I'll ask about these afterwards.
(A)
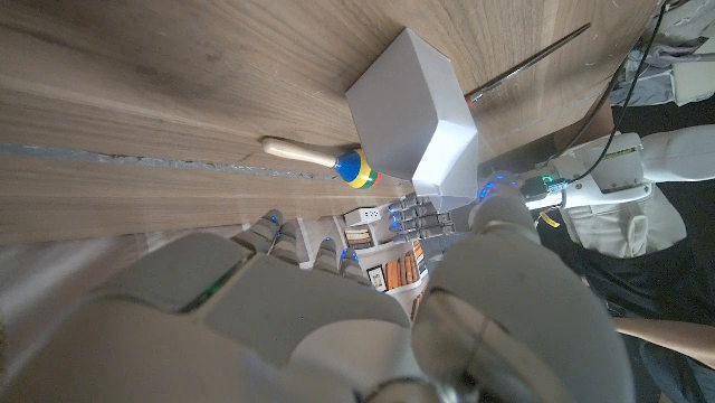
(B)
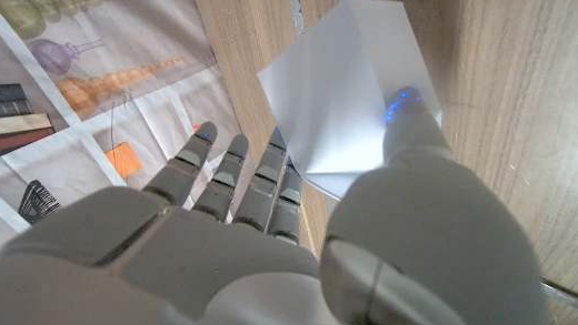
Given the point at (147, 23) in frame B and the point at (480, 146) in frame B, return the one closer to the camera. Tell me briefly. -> The point at (480, 146) in frame B is in front.
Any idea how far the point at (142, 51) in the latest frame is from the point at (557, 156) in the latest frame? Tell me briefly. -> Looks like 54.0 centimeters.
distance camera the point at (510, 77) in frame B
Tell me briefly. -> Approximately 21.2 centimeters.
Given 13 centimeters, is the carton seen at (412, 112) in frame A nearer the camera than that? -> no
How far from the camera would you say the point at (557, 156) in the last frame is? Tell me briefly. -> It's roughly 21.8 centimeters from the lens.
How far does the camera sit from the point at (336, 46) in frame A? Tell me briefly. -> Close to 18.8 centimeters.
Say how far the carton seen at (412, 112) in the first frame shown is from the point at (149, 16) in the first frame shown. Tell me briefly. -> Straight line: 16.1 centimeters.
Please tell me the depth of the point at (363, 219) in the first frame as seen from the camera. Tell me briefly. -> Estimated at 88.6 centimeters.
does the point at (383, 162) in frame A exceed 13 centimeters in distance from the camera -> yes
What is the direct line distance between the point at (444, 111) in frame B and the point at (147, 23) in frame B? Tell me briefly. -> It's about 45.8 centimeters.
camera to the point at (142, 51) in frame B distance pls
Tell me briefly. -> I'd estimate 41.4 centimeters.
